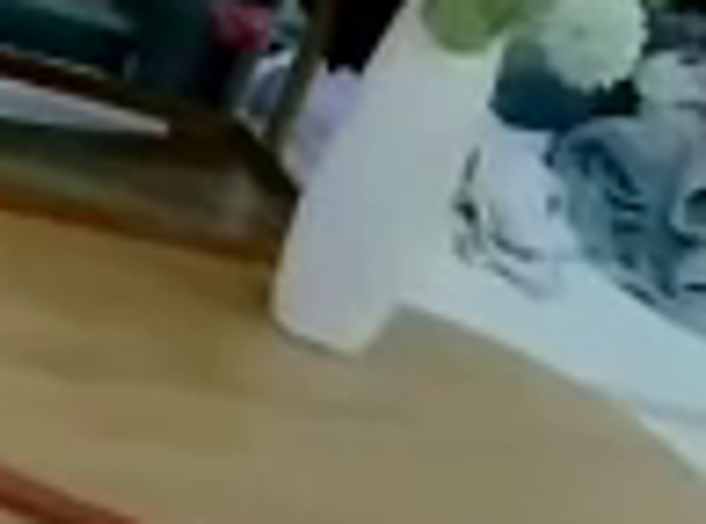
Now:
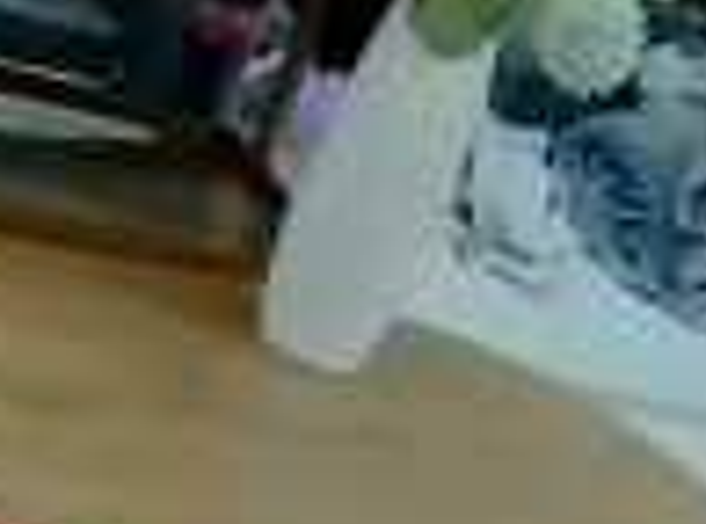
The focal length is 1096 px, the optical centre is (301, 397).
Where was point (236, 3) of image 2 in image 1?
[250, 1]
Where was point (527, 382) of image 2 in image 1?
[528, 371]
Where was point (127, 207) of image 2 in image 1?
[143, 193]
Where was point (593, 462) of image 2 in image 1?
[588, 444]
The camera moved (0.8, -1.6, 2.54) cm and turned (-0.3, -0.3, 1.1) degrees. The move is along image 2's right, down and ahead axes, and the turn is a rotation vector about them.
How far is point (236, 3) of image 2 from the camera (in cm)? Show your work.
Match in image 1: (250, 1)
Lens distortion: too large to triangulate
Depth: about 95.8 cm
